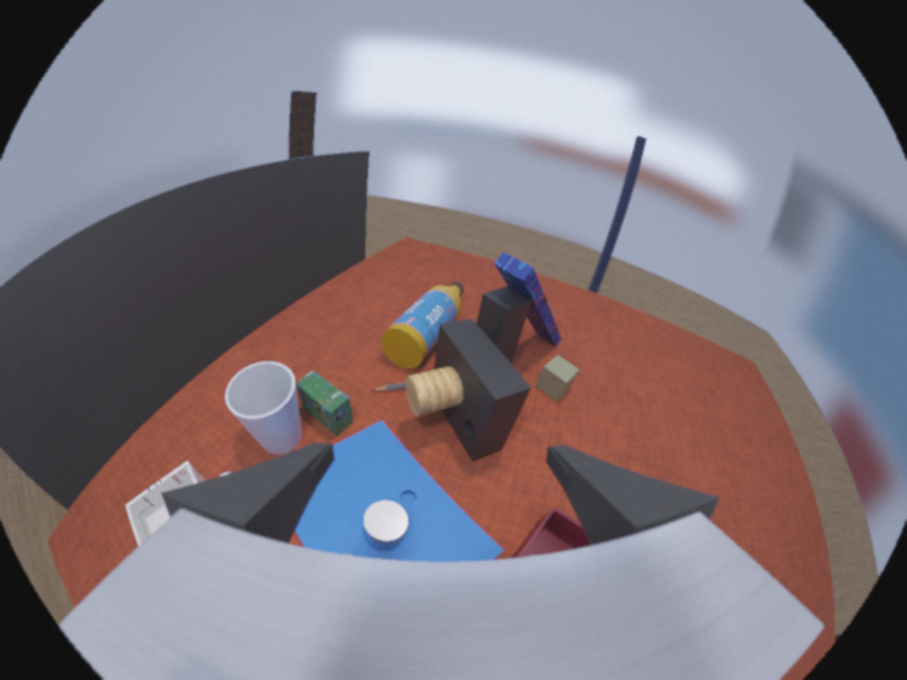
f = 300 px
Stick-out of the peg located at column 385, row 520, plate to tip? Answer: Approx. 2 centimetres.
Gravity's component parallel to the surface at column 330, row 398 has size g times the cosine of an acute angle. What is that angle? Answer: Approx. 89°.
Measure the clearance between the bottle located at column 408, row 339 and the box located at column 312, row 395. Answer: Approx. 11 centimetres.
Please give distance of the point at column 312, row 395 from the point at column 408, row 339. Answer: Approx. 15 centimetres.
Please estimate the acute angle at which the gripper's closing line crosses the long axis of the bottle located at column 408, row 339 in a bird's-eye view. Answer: Approx. 67°.
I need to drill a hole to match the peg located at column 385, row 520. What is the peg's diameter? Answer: Approx. 4 centimetres.
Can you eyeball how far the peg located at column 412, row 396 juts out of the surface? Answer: Approx. 5 centimetres.
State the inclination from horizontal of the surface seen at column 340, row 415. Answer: Approx. 90°.
